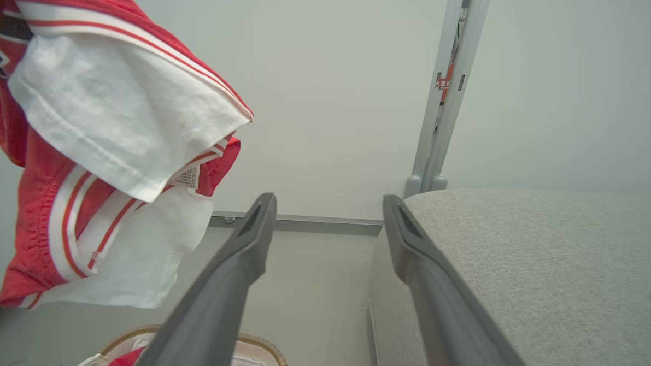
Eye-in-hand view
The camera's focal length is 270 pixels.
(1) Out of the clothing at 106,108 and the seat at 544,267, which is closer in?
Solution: The clothing
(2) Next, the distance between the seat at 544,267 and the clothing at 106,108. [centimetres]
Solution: ~43.3 centimetres
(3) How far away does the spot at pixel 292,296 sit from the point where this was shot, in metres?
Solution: ~0.684 metres
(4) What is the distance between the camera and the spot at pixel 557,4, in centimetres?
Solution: ~56.4 centimetres
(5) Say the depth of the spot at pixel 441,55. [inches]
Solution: ~24.9 inches
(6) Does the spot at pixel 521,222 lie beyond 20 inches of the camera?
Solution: Nope
